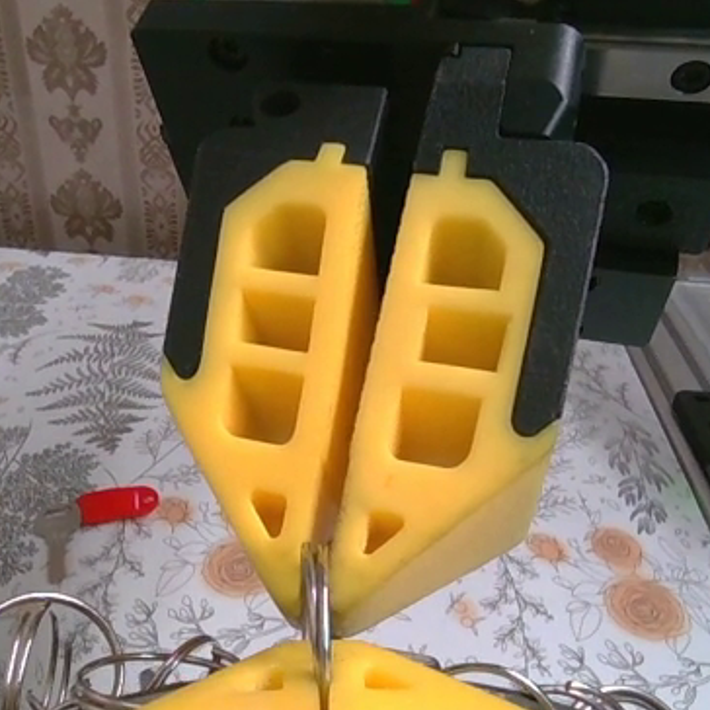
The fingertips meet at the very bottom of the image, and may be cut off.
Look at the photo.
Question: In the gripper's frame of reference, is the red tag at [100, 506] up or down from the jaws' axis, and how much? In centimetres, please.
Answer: down: 15.8 cm

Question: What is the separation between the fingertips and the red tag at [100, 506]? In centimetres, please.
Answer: 33.6 cm

